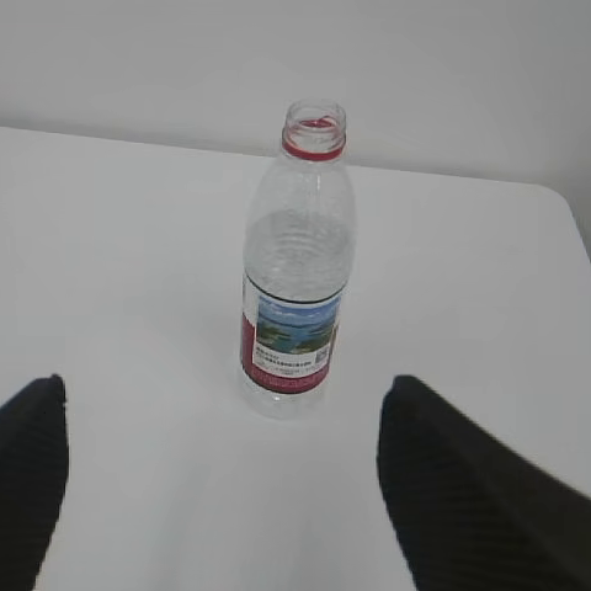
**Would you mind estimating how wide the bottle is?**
59 millimeters.

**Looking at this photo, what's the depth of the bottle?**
325 millimeters.

